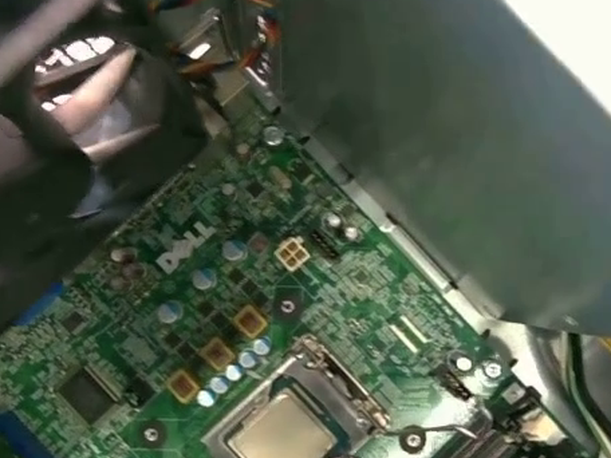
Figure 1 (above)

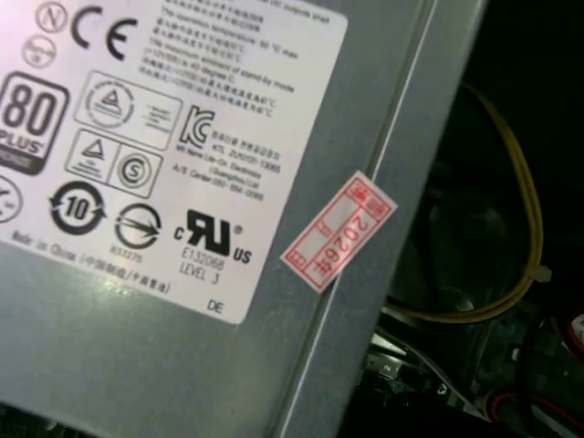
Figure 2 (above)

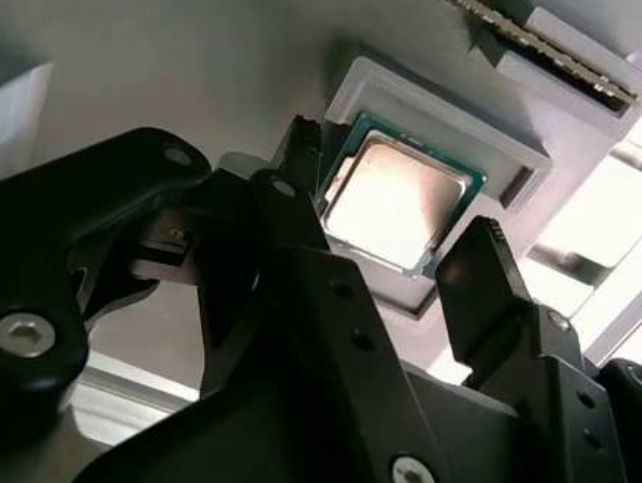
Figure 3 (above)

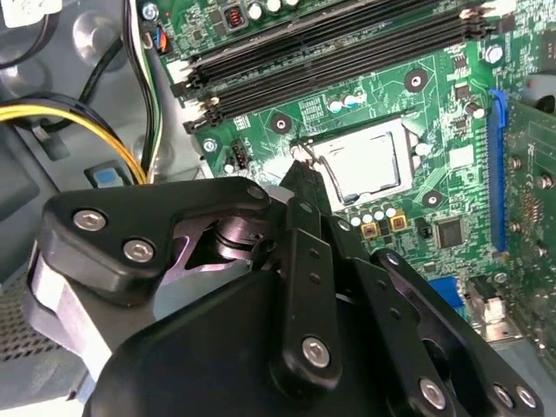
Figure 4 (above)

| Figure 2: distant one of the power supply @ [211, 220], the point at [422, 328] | The point at [422, 328] |
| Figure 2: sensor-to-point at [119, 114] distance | 46 mm |
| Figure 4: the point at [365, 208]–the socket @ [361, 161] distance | 34 mm |
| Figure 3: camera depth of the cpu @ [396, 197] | 151 mm |
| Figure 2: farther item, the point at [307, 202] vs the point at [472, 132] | The point at [472, 132] |
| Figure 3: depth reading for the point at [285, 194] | 113 mm |
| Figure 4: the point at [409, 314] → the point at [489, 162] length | 156 mm |
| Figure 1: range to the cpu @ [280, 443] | 206 mm |
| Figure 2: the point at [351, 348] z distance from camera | 46 mm |
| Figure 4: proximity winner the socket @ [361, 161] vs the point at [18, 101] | The point at [18, 101] |
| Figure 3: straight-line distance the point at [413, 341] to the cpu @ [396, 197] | 62 mm |
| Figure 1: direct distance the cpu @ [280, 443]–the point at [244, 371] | 32 mm |
